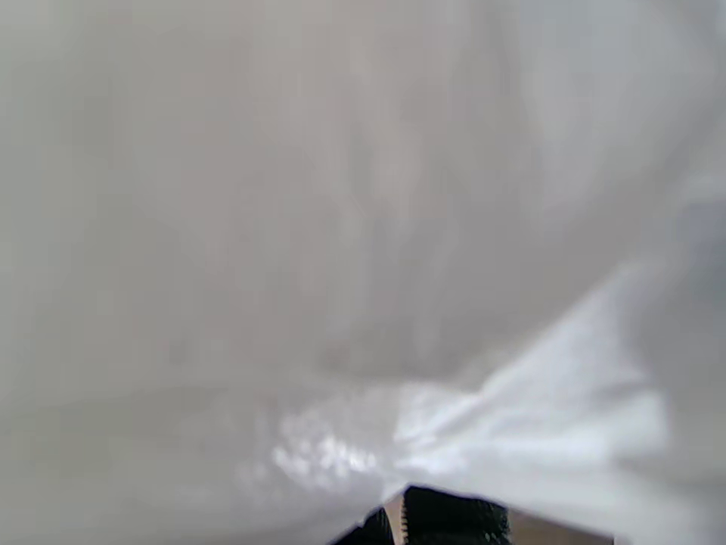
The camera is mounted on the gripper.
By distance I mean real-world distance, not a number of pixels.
[INFO] the point at column 488, row 229 / the point at column 406, row 156 distance: 2.1 cm
[INFO] distance camera to the point at column 389, row 192: 7.7 cm
[INFO] camera-to-point at column 409, row 236 distance: 7.7 cm
[INFO] distance from camera to the point at column 488, row 229: 7.8 cm
[INFO] the point at column 213, row 326 range from camera: 7.3 cm
[INFO] depth of the point at column 406, row 156: 7.8 cm
